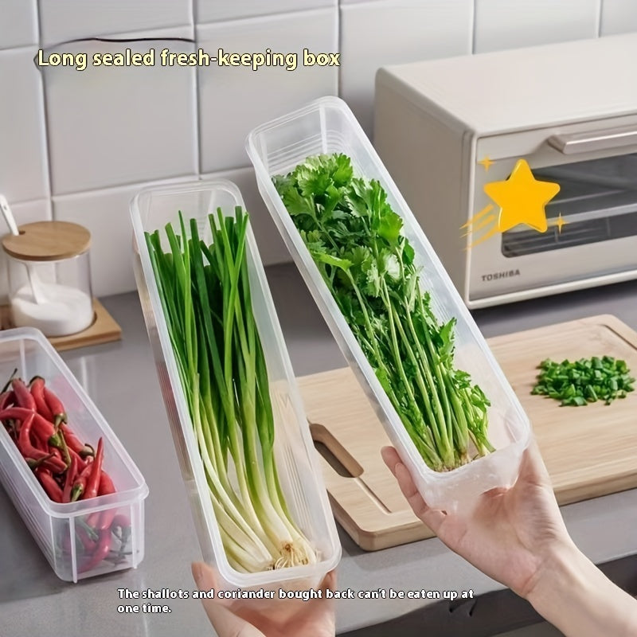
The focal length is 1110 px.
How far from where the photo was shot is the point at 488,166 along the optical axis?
1.42m

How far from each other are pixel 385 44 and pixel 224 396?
0.76m

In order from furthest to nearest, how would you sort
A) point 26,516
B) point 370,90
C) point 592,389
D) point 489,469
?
point 370,90, point 592,389, point 26,516, point 489,469

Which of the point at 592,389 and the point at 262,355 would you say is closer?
the point at 262,355

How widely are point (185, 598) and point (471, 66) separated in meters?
0.90

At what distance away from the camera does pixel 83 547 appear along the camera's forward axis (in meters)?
1.07

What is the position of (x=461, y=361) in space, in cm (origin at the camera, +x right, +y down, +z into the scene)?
(14, 4, 109)

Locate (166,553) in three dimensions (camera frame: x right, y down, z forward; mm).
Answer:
(-154, 239, 1129)

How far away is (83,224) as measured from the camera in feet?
5.00

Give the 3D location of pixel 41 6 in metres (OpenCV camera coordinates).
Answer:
(-0.35, -0.39, 1.38)

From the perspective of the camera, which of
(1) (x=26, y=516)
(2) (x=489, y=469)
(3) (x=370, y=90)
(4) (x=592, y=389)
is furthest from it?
(3) (x=370, y=90)

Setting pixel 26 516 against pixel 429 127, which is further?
pixel 429 127

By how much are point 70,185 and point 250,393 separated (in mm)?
575

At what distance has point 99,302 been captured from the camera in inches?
61.8

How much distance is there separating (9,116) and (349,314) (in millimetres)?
621

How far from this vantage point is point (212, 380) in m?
1.06

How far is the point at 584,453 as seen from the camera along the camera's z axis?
4.10 ft

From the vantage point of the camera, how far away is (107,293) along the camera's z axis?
1.59m

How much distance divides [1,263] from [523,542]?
82cm

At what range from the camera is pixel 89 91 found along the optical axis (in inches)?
57.2

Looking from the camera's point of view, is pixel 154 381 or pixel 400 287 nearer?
pixel 400 287

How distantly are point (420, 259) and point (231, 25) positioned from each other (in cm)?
55

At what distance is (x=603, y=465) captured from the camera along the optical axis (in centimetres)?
123
